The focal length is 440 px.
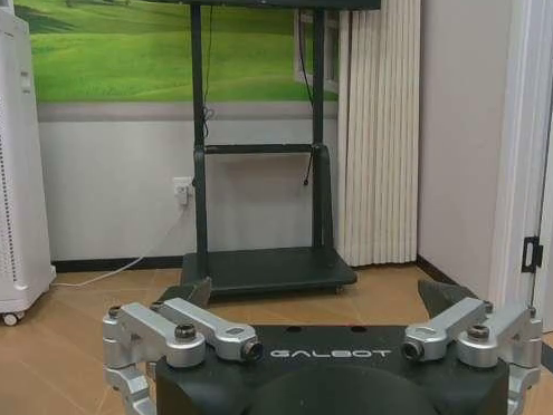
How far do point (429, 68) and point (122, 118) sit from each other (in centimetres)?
135.6

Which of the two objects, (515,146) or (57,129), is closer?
(515,146)

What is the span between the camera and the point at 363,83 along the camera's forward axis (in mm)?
1860

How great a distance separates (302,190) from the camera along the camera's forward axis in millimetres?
2082

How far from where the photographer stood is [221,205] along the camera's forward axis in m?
2.06

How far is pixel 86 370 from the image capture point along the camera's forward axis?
130.0 centimetres

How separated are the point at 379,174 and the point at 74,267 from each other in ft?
4.76

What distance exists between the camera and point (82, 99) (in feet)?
6.16

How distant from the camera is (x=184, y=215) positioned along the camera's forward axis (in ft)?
6.72

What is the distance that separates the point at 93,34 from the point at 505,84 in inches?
63.35

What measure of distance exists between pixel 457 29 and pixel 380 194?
75.8cm

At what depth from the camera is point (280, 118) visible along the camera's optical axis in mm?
1995

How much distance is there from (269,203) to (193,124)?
1.656ft

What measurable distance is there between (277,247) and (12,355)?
1.14 meters

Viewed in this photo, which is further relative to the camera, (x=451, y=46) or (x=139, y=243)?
(x=139, y=243)

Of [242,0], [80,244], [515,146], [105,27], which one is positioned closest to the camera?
[515,146]

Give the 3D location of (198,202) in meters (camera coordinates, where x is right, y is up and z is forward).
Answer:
(-0.308, 0.021, 1.750)

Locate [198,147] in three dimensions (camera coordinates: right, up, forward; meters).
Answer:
(-0.313, 0.241, 1.764)

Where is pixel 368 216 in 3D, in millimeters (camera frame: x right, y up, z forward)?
(420, -43, 1992)

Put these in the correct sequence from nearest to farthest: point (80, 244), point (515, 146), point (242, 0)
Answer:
point (515, 146), point (242, 0), point (80, 244)

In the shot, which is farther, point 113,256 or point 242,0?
point 113,256

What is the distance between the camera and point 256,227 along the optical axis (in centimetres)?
209.9

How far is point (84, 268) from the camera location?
2.04 m
